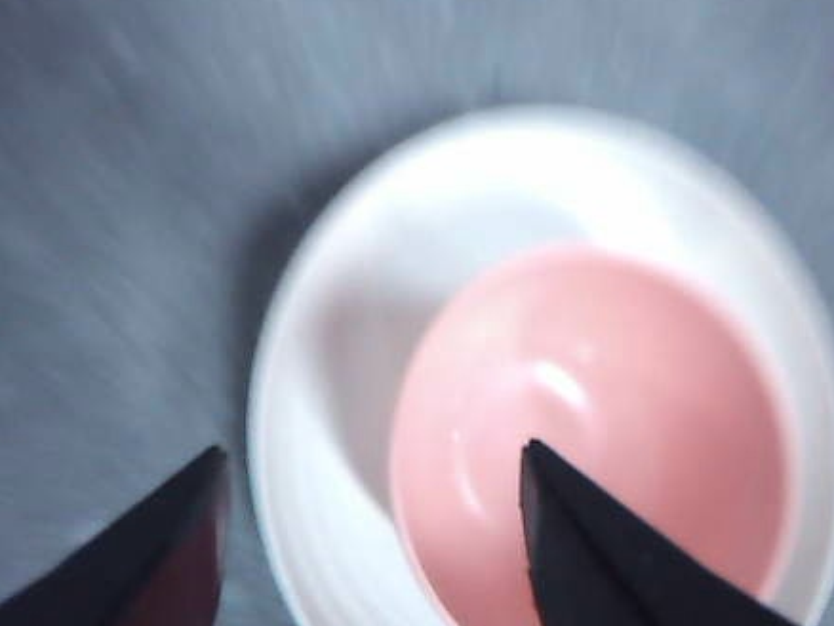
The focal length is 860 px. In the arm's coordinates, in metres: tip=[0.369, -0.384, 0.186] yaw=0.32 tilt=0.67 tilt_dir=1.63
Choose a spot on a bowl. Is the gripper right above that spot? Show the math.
Bowl: pixel (612, 413)
Spot straight below the gripper: (291, 494)
Gap right in the image ~ 0.109 m
Gap up in the image ~ 0.026 m
Image right, in the arm's axes = (cos(yaw), sin(yaw)) = (cos(0.32), sin(0.32)) = (0.949, 0.315)
Image up, in the arm's axes = (-sin(yaw), cos(yaw)) = (-0.315, 0.949)
Move = gap right * image right + gap up * image up = 0.109 * (0.949, 0.315) + 0.026 * (-0.315, 0.949) = (0.095, 0.059) m
Goal = tip + move = (0.369, -0.384) + (0.095, 0.059) = (0.464, -0.325) m
Length of the move = sqrt(0.095**2 + 0.059**2) = 0.112 m
Lined up (within 0.02 m)? 0.112 >= 0.02, so no
